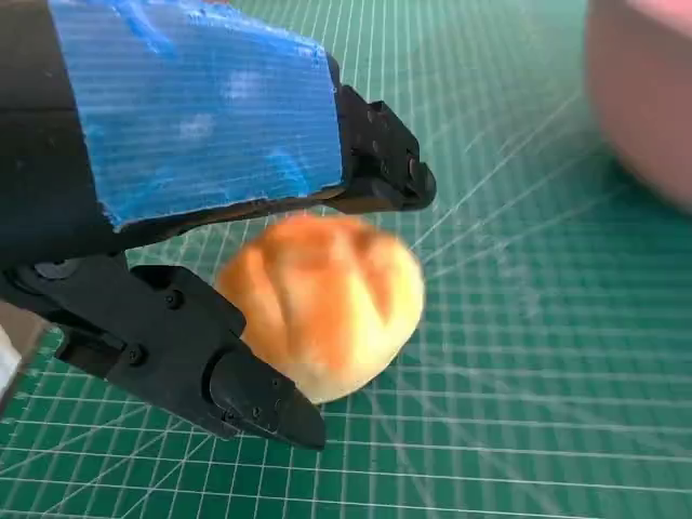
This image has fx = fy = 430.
distance camera to the spot at pixel 271,481 (millimetres) = 144
the spot at pixel 168,436 camera depth (millimetres) = 155
line length the spot at pixel 271,481 to the spot at pixel 468,209 (millimetres) = 151
camera distance the spot at pixel 468,209 minus the spot at pixel 506,317 (millimetres) = 38
lens-to-spot at pixel 549,215 distance (millimetres) = 209
